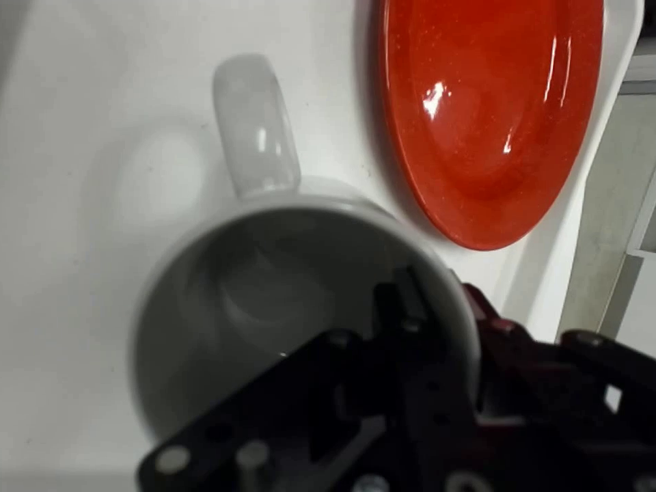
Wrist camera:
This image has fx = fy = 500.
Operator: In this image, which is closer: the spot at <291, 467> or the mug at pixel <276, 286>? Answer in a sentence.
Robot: In this photo, of the spot at <291, 467> and the mug at pixel <276, 286>, the one closer to the camera is the spot at <291, 467>.
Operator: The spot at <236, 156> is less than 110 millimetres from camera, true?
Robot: Nope.
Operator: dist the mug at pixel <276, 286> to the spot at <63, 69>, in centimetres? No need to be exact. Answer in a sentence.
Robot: The distance of the mug at pixel <276, 286> from the spot at <63, 69> is about 11 centimetres.
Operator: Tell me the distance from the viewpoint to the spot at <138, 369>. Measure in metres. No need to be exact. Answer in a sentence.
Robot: The distance from the camera to the spot at <138, 369> is 0.14 metres.
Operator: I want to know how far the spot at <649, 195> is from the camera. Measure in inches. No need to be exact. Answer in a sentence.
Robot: In this image, the depth of the spot at <649, 195> is roughly 122 inches.
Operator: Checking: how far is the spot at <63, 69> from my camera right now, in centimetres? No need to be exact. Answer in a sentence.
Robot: The camera is separated from the spot at <63, 69> by 17 centimetres.
